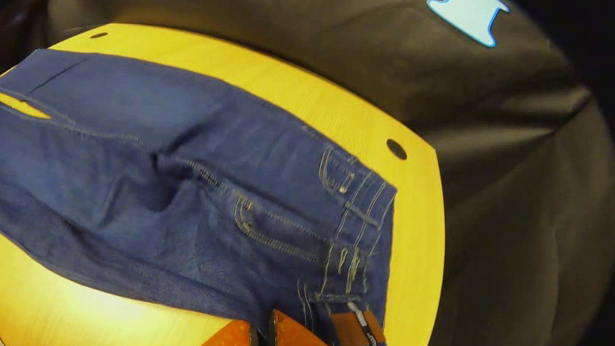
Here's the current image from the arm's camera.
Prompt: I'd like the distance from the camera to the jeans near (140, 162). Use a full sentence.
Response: In camera coordinates, the jeans near (140, 162) have a depth of 21.4 centimetres.

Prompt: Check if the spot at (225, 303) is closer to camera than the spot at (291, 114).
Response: yes

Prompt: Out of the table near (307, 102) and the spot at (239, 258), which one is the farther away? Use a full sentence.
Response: Measured from the camera, the farther of the table near (307, 102) and the spot at (239, 258) is the table near (307, 102).

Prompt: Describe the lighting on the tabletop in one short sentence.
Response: The tabletop is brightly lit and looks glaring near the bottom left.

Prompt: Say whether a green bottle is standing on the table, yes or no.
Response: No, there isn't one.

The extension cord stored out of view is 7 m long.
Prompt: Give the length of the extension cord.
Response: 7 m

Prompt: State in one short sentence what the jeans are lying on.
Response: The jeans are lying on a yellowish wooden tabletop.

